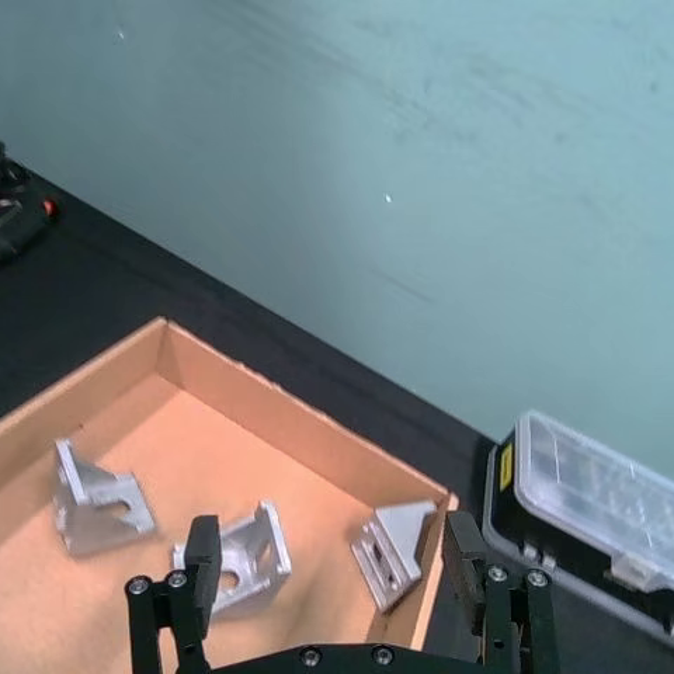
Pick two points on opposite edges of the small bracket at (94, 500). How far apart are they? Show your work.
Actual span ≈ 5.3 cm
Opposite edges: (67, 439), (114, 545)
Span in pixels = sqrt((114 - 67)^2 + (545 - 439)^2) = 116 px
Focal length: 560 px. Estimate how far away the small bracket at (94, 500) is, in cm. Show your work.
Distance = focal length * actual span / span in pixels = 560 * 5.3 / 116 = 25.6 cm
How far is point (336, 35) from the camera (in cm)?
59.6
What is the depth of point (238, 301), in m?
0.444
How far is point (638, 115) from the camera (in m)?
0.515
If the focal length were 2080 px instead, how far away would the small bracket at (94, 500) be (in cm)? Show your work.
Distance = focal length * actual span / span in pixels = 2080 * 5.3 / 116 = 95.0 cm
